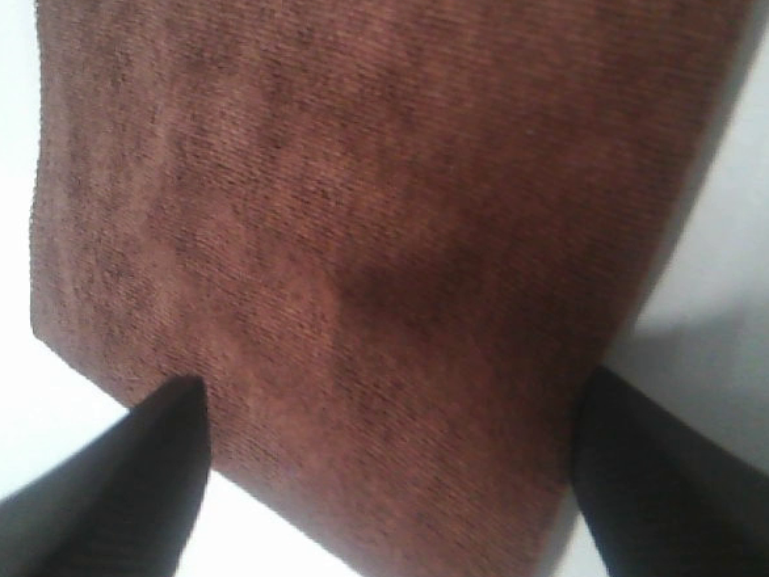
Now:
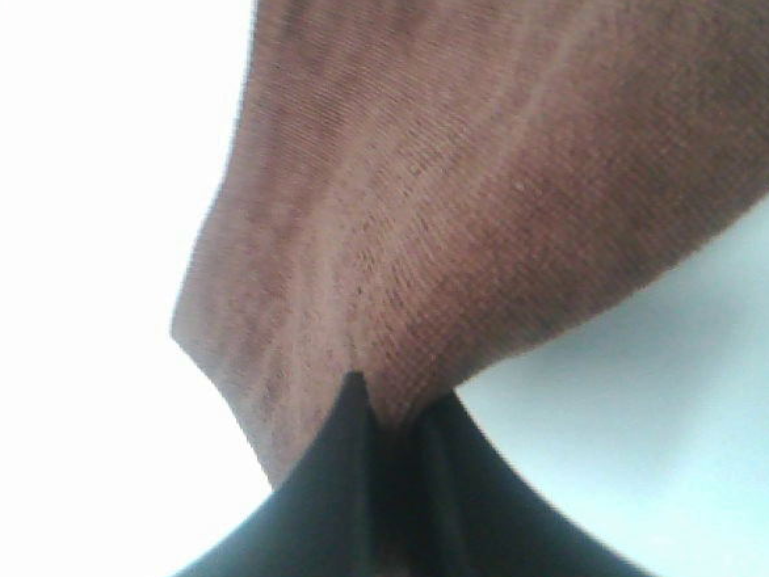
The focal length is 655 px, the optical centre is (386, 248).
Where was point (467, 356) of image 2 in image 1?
moved
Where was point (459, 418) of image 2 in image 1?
on the gripper
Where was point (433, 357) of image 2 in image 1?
moved
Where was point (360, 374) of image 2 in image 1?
moved
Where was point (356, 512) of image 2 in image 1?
on the gripper
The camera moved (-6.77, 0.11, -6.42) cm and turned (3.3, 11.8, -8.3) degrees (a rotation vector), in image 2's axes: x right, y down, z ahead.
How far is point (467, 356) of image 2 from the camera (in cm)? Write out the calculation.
Same point in image 1: it moved, so can't triangulate
Depth by eye ≈ 11.2 cm
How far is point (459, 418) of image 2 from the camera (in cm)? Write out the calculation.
Same point in image 1: it moves with the camera, so can't triangulate
Depth by eye ≈ 9.7 cm
